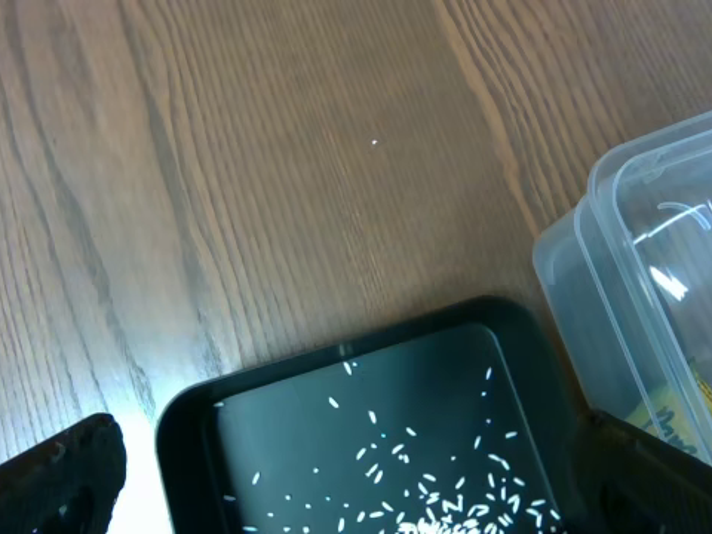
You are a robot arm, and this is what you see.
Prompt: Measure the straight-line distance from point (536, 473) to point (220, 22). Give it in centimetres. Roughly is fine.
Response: I get 32 centimetres.

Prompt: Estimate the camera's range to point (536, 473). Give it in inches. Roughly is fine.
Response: Its depth is about 10 inches.

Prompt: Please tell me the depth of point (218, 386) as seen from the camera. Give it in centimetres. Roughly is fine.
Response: It's 25 centimetres away.

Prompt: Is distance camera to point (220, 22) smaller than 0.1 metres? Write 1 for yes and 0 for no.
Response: 0

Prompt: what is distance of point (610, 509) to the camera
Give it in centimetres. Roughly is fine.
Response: 8 centimetres, roughly.

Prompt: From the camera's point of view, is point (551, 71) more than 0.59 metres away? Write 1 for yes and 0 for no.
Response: 0

